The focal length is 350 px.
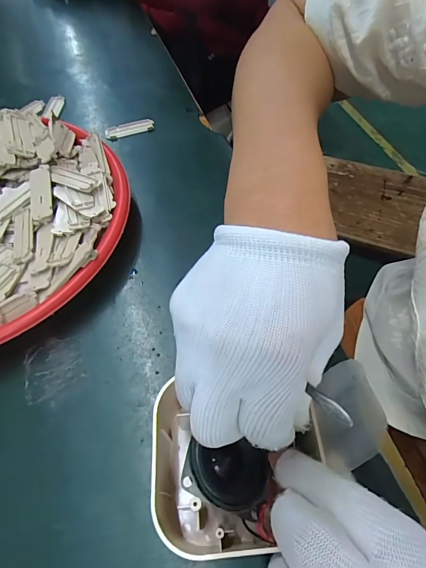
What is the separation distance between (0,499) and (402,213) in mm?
695

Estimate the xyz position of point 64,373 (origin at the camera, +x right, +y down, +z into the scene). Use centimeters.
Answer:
(-11.1, 6.7, 27.2)

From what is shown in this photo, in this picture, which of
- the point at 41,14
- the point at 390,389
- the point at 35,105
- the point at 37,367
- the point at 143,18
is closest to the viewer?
the point at 37,367

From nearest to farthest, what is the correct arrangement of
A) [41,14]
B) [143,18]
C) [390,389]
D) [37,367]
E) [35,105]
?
[37,367] → [390,389] → [35,105] → [143,18] → [41,14]

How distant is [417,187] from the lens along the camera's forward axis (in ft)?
2.24

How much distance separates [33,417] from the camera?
255mm

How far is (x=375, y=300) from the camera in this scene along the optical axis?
0.39 metres

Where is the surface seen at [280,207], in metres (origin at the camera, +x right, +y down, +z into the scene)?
(0.034, -0.038, 0.173)

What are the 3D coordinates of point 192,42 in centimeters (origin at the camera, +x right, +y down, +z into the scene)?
(-4.3, -51.2, 73.5)

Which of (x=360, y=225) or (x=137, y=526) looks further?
(x=360, y=225)

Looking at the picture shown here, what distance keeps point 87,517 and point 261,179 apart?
228mm

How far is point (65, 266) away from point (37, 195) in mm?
85

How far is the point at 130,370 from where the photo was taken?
273mm

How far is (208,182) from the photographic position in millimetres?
388

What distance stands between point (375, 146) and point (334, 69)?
1335 millimetres

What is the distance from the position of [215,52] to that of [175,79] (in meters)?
0.37

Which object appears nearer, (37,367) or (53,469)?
(53,469)

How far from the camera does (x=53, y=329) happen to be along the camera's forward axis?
29.1 cm

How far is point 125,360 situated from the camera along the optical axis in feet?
0.91

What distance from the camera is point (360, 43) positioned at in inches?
8.91

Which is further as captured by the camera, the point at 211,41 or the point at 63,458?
the point at 211,41

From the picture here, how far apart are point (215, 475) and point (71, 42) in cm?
67.9

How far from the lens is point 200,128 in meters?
0.44
